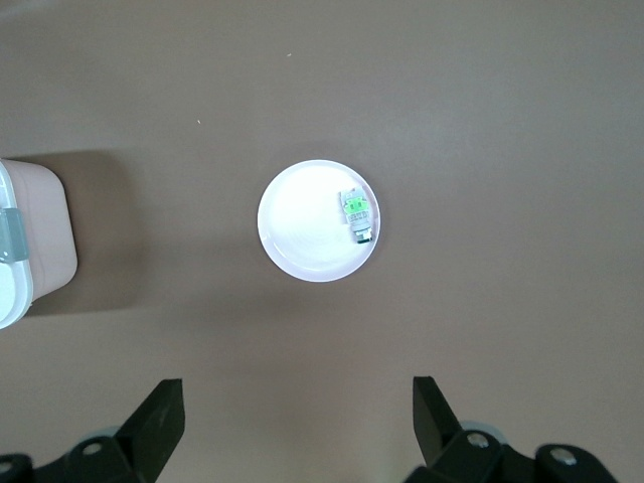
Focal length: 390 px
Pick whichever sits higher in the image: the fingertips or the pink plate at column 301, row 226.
The pink plate at column 301, row 226 is higher in the image.
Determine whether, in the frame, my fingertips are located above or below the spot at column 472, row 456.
In the frame, the fingertips are above the spot at column 472, row 456.
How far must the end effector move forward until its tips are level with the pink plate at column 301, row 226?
44.4 cm from the fingertips.
